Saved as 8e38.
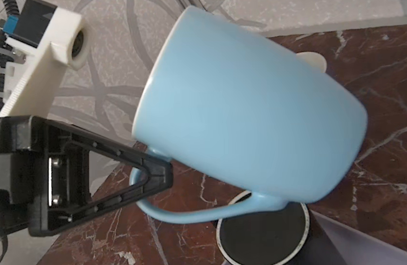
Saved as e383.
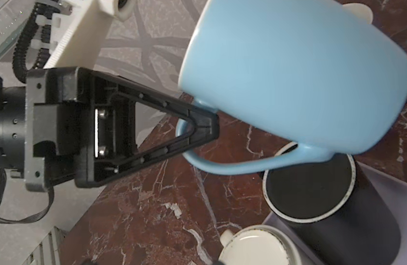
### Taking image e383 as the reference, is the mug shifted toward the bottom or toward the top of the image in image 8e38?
Toward the bottom

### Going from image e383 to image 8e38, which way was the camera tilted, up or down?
Up

